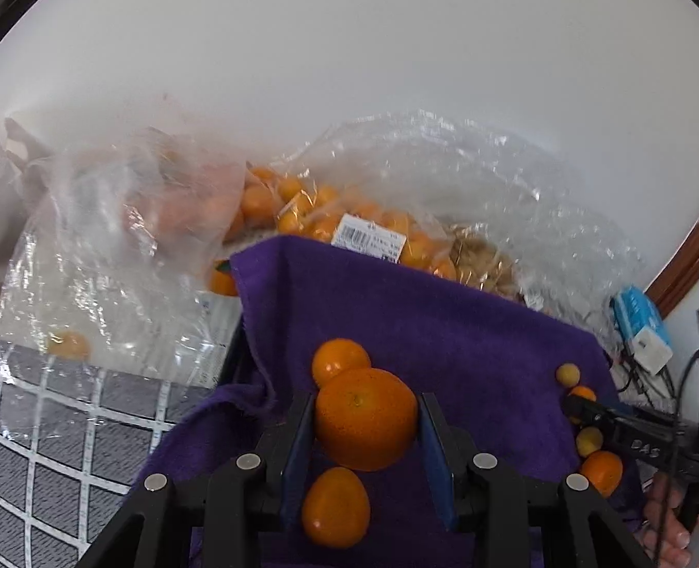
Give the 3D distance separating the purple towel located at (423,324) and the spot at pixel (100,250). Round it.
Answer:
approximately 24 cm
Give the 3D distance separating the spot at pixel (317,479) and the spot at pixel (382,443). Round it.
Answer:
approximately 6 cm
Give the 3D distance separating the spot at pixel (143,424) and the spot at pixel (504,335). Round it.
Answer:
approximately 28 cm
